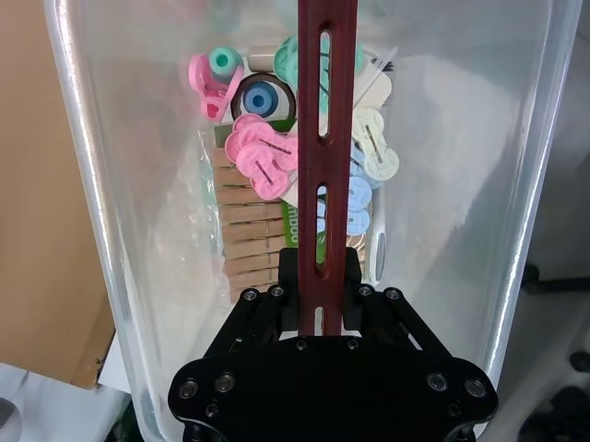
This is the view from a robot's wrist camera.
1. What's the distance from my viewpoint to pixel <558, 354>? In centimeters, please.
113.7
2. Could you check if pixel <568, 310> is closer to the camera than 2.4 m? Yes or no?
yes
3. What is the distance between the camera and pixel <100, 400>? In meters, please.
0.809
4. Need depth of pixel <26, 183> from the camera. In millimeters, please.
405
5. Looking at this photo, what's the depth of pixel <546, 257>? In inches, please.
40.7
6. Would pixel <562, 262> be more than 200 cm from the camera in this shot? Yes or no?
no
